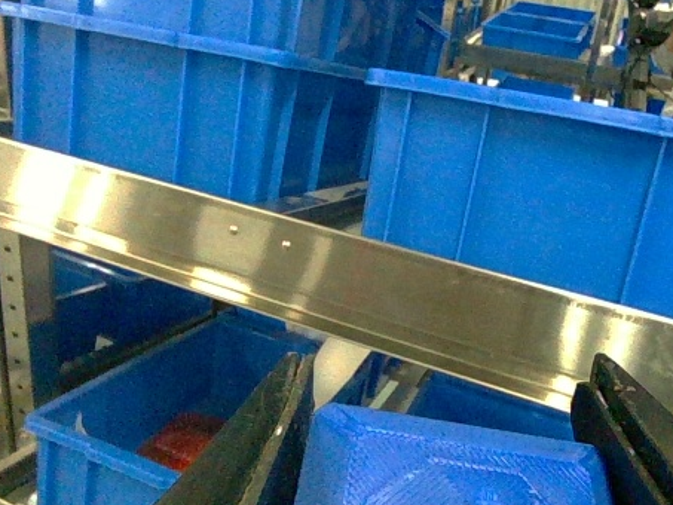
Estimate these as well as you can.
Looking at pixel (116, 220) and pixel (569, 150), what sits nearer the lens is pixel (569, 150).
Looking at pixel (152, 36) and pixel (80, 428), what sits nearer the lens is pixel (152, 36).
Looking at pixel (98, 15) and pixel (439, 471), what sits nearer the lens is pixel (439, 471).
